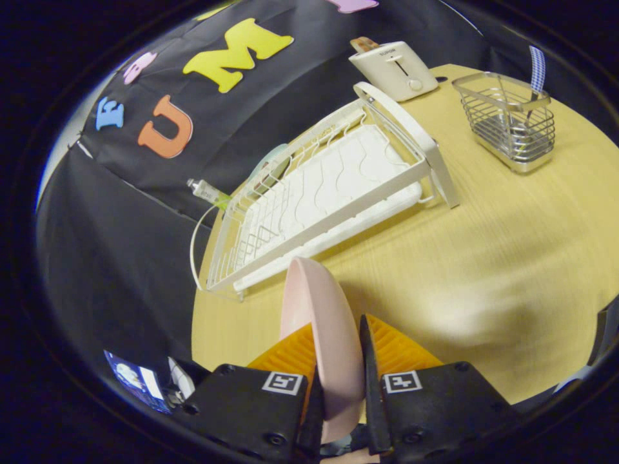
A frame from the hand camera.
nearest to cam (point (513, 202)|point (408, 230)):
point (513, 202)
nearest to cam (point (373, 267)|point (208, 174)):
point (373, 267)
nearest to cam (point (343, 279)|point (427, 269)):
point (427, 269)
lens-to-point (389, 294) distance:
16.6 cm
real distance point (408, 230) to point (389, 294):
7.4 cm
